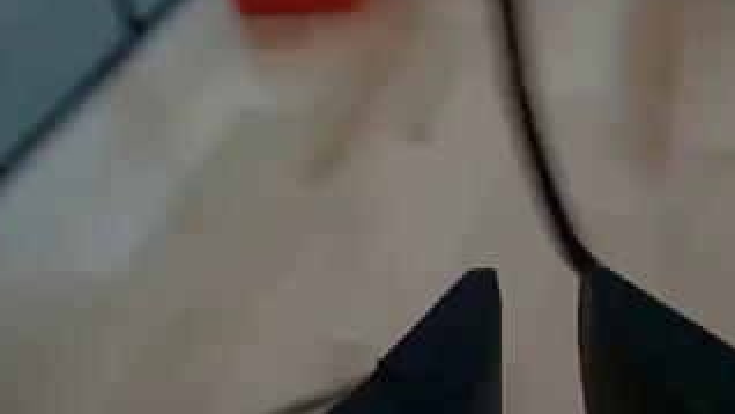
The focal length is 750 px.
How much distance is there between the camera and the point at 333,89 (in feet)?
1.530

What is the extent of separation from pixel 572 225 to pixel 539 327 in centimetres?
5.6

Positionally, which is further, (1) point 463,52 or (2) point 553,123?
(1) point 463,52

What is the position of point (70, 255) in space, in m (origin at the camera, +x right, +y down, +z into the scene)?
(-0.152, 0.025, 0.416)

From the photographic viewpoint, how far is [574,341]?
306 millimetres

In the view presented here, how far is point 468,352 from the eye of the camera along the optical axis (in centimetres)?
7.7

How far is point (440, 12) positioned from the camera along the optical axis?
1.634 feet

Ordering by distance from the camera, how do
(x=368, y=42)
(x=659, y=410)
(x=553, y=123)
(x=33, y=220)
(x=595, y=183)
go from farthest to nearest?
(x=368, y=42), (x=33, y=220), (x=553, y=123), (x=595, y=183), (x=659, y=410)

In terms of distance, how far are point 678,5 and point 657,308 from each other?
41.8 centimetres

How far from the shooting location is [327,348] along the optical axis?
33.4cm

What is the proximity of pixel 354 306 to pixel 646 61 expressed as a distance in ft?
0.728

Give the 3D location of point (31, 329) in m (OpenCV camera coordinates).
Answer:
(-0.158, 0.058, 0.385)

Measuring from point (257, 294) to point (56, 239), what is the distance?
132 mm

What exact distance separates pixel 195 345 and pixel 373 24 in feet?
0.833

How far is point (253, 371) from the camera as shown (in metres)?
0.336

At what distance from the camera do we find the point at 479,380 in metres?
0.071

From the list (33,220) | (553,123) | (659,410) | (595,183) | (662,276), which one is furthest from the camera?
(33,220)

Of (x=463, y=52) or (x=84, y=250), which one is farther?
(x=463, y=52)

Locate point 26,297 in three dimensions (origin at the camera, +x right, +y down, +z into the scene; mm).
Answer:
(-167, 44, 401)

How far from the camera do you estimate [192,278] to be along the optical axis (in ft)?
1.255

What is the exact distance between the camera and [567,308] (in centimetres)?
31.8

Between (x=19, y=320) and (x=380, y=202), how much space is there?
0.599ft

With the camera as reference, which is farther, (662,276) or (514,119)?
(514,119)
